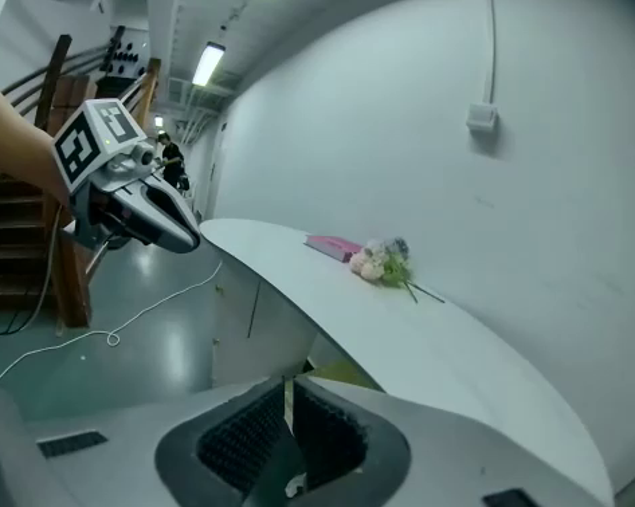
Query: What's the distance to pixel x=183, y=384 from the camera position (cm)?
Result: 69.6 centimeters
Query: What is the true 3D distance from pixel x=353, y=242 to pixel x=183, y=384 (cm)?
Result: 100.8 centimeters
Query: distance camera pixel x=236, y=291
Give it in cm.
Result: 52.2 centimeters
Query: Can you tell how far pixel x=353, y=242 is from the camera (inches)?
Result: 33.0 inches
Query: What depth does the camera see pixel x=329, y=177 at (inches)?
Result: 38.1 inches
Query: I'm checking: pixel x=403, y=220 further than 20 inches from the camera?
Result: yep
